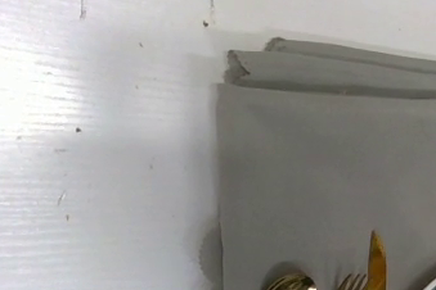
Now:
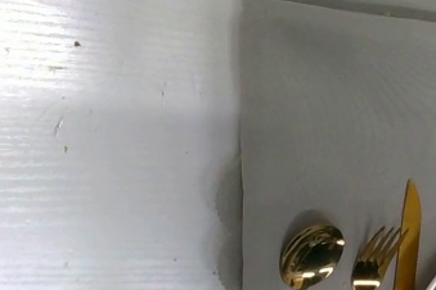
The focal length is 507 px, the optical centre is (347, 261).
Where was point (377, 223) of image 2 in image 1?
[346, 270]
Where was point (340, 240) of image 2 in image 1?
[311, 288]
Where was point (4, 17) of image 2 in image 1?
[18, 112]
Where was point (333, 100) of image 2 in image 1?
[300, 166]
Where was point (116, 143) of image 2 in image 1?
[111, 210]
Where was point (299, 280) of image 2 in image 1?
out of view
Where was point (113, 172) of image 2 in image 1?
[109, 235]
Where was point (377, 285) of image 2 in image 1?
out of view
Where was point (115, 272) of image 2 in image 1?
out of view
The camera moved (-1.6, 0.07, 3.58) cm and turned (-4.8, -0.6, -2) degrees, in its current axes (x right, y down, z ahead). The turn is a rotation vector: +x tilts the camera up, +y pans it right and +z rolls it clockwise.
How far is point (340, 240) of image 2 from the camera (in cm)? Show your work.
In image 1: (311, 288)
Lens distortion: small
Corrected for the turn = (311, 288) rotated by (4.8, 0.6, 2) degrees = (316, 244)
Parallax in x = 316 - 340 = -24 px
Pixels from centre = 316 - 347 = -31 px
Depth = (focal length * move right - pixels from centre * move ahead) / parallax = (507 * (-1.6) - (-31) * 3.58) / (-24) = (-811.2 - (-110.98)) / (-24) = -700.22 / (-24) = 29.2 cm
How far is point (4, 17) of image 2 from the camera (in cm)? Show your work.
In image 1: (18, 112)
Lens distortion: too large to triangulate
Depth ≈ 21.1 cm
